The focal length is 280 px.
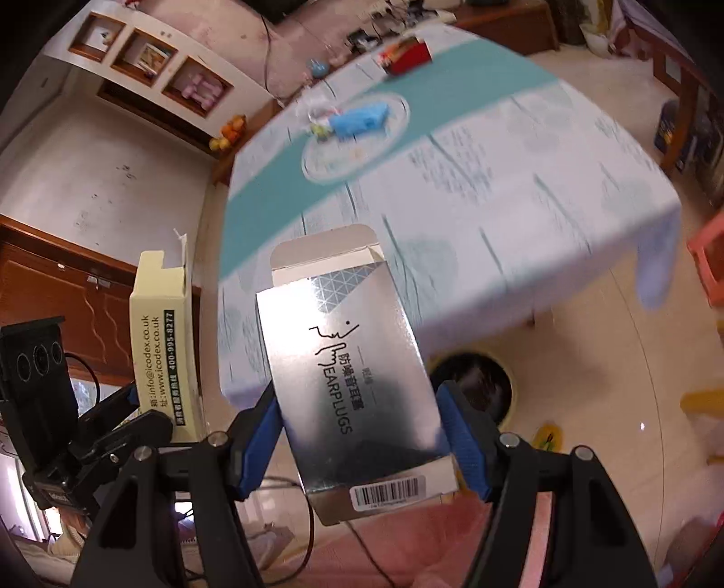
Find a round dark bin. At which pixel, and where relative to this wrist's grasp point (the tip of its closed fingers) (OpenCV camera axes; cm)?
[479,384], offset (32.0, 16.7, 56.7)

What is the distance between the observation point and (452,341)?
0.299 metres

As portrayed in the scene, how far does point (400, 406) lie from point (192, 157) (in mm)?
3562

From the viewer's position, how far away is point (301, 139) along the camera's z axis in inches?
17.90

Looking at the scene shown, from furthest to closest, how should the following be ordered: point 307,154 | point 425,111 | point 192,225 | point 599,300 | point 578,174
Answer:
1. point 192,225
2. point 599,300
3. point 307,154
4. point 425,111
5. point 578,174

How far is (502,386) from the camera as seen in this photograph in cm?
64.5

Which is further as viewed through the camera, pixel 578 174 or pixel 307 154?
pixel 307 154

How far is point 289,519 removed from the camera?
102.7cm

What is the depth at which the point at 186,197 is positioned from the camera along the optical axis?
2234 millimetres

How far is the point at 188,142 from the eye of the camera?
2.324 metres

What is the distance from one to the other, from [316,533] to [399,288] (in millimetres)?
1237

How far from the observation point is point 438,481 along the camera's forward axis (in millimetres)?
98

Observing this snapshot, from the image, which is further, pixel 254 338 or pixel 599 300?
pixel 599 300

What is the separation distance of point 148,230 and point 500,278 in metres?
2.588

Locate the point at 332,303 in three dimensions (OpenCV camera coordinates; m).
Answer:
(-0.013, -0.003, 0.118)

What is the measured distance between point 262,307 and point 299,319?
0.74 inches

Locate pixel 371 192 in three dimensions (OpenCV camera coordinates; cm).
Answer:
(1.0, -14.4, 31.5)

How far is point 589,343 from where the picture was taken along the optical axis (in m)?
0.615
